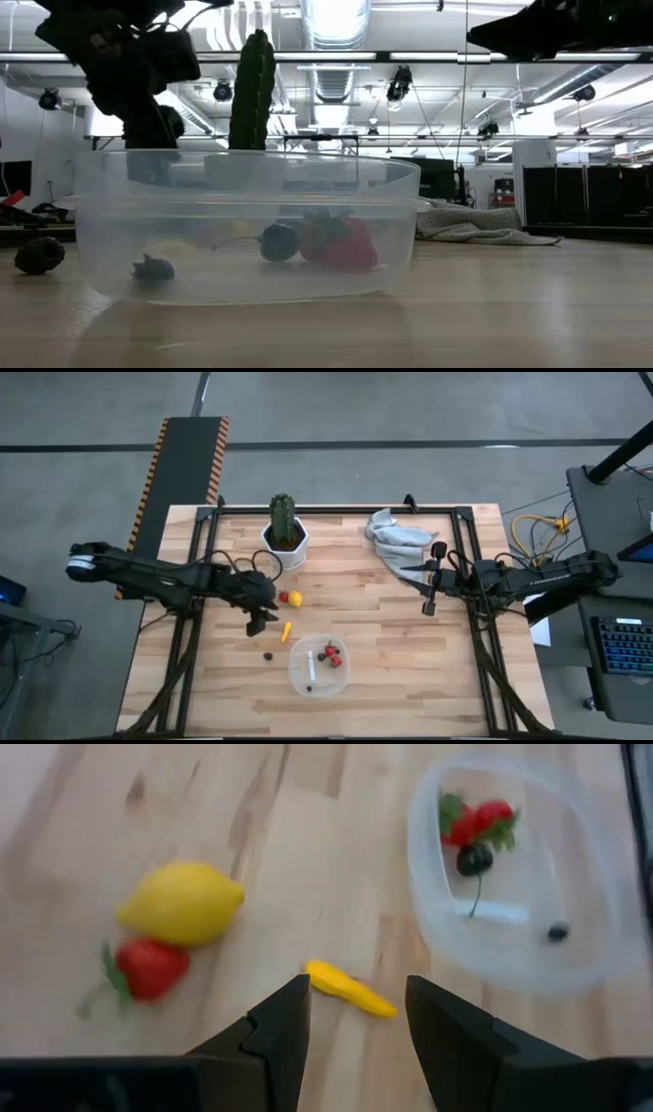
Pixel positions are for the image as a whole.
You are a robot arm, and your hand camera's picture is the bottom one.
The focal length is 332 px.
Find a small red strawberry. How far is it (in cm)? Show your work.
Pixel: (149, 968)
Opposite edges: (141, 938), (169, 990)
Apparent span = √((169 − 141)² + (990 − 938)²) = 59 px
True span ≈ 3.2 cm
Depth = focal length × true span ÷ apparent span = 332 × 3.2 ÷ 59 = 18.0 cm
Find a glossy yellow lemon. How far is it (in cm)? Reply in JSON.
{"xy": [184, 903], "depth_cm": 17.5}
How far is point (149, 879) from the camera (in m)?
0.177
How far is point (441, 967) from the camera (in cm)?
23.6
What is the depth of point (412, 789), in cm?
27.1
